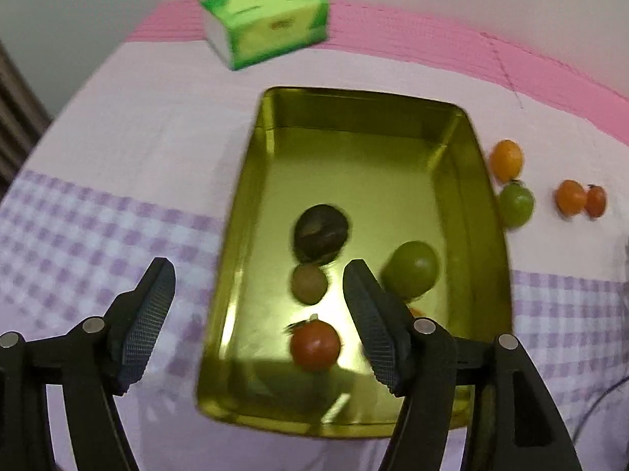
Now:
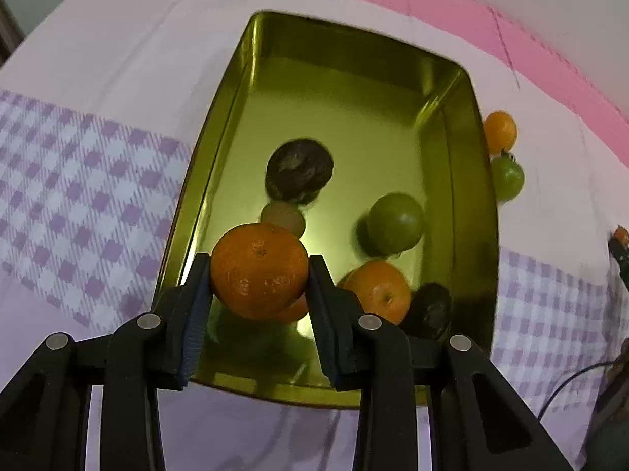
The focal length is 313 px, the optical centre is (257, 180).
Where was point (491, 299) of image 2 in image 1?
[509, 324]
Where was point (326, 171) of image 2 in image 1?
[344, 233]
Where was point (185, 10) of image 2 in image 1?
[200, 89]
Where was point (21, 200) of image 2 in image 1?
[67, 276]
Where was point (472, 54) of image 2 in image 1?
[471, 86]
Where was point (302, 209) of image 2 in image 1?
[325, 268]
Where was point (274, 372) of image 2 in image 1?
[309, 414]
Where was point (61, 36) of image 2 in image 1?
[87, 120]
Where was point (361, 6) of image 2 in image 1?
[362, 61]
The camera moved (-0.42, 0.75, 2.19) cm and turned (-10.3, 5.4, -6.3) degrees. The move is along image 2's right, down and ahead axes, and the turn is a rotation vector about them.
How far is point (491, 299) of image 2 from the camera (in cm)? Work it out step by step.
Same point in image 1: (509, 324)
Lens distortion: too large to triangulate
Depth by eye ≈ 12.6 cm
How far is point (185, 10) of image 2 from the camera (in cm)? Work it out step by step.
Same point in image 1: (200, 89)
Lens distortion: too large to triangulate
Depth by eye ≈ 27.3 cm
